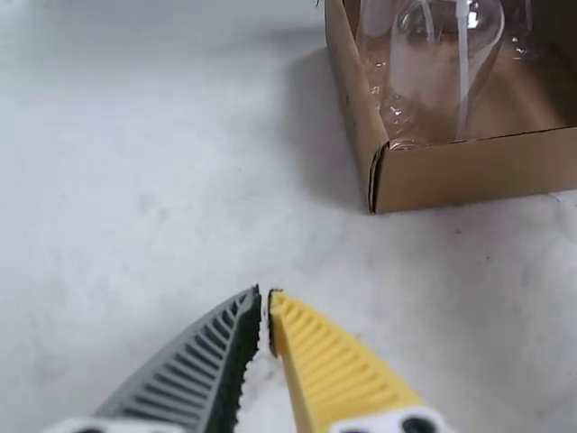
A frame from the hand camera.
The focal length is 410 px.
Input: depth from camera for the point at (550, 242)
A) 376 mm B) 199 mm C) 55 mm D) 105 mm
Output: B
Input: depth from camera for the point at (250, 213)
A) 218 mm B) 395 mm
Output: A
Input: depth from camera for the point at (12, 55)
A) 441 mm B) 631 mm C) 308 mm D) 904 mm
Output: C
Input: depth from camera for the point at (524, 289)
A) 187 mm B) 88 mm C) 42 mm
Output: A
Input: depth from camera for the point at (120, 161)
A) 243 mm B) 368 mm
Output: A
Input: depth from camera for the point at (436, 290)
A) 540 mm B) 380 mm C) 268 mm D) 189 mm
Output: D
